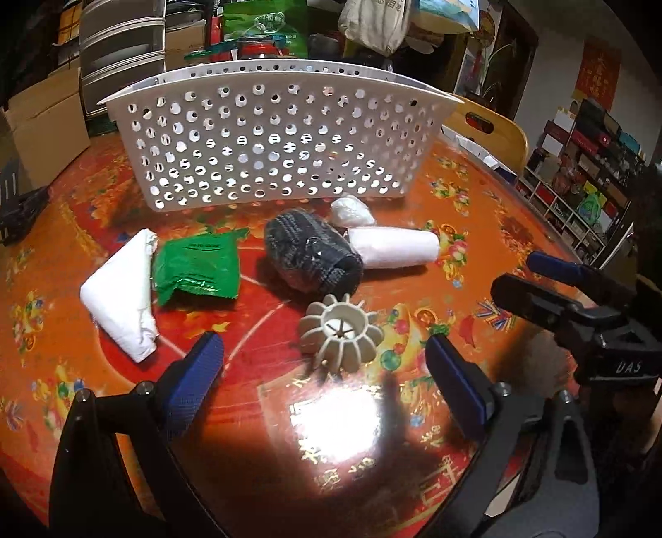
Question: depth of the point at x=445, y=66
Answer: about 86.3 centimeters

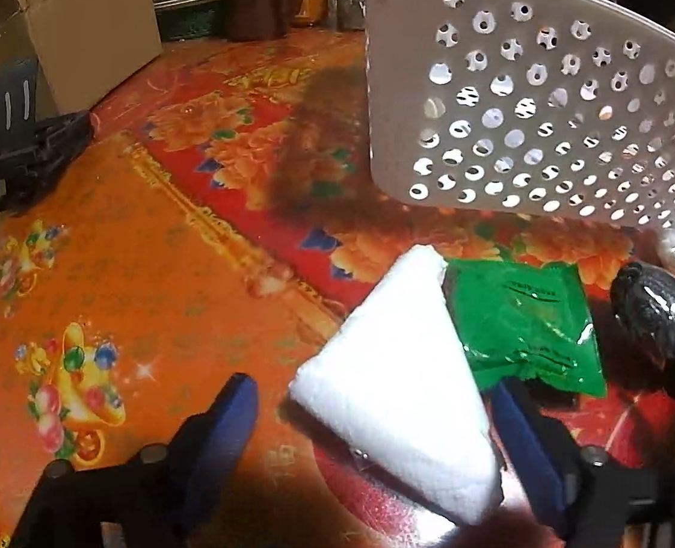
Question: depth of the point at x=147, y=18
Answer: about 34.6 centimeters

